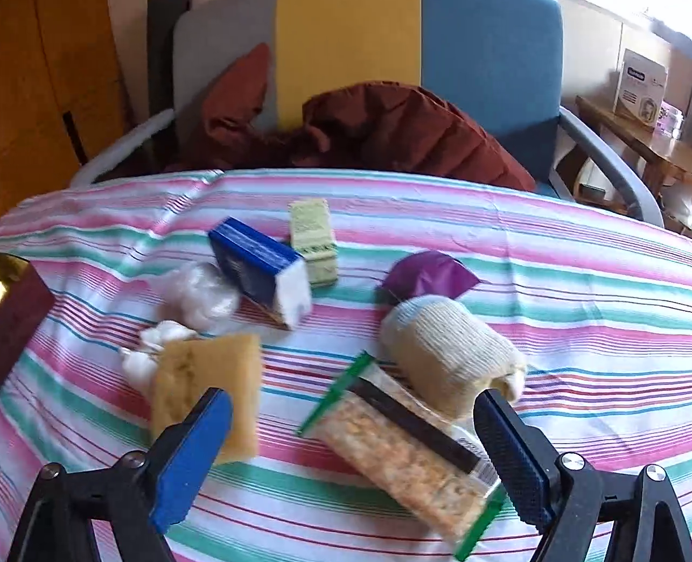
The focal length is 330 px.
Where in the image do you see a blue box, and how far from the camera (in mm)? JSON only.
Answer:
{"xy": [258, 267], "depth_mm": 186}

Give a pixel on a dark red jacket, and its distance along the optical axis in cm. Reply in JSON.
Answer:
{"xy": [382, 132], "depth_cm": 46.9}

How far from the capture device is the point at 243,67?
2.220ft

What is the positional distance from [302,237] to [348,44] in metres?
0.719

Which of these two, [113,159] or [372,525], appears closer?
[372,525]

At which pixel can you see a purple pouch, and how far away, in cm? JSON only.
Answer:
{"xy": [425, 275], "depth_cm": 19.8}

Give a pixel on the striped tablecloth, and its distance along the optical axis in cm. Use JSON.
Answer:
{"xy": [597, 310], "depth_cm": 21.0}

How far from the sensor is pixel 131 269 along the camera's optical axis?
272 mm

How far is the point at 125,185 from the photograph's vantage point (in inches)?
16.15

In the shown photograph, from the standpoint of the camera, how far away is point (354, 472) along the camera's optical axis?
0.148 m

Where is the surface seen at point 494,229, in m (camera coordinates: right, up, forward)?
(0.137, 0.050, 0.284)

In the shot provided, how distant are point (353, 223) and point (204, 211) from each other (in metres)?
0.160

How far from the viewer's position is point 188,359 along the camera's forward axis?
16.0 centimetres

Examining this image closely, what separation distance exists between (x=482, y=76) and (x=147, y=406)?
0.885 metres

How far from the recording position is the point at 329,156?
0.525 m

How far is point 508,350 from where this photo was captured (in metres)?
0.148

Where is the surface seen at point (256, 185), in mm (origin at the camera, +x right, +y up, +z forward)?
(-101, 108, 354)

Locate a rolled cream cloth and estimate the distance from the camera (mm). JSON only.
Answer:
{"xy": [446, 353], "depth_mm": 155}

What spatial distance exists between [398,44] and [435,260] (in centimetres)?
72.9

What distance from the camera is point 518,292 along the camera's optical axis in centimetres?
23.0

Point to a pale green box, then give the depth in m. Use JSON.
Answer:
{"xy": [313, 240], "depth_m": 0.232}

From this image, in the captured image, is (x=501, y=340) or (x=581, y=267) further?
(x=581, y=267)

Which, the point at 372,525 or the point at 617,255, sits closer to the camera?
the point at 372,525
